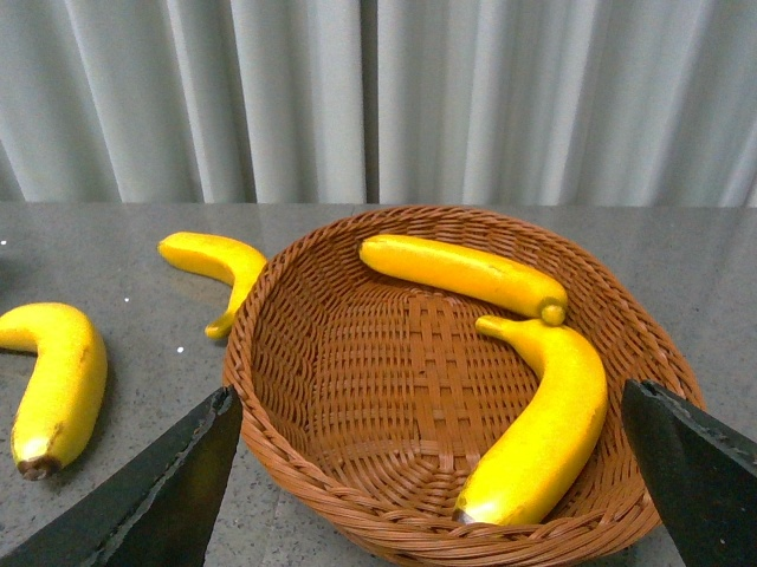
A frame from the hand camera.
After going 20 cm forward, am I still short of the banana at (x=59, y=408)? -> no
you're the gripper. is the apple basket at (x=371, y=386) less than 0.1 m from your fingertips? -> no
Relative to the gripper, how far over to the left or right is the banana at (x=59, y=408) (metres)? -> left 0.194 m
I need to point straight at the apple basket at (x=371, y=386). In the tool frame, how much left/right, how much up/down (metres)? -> left 0.013 m and down 0.147 m
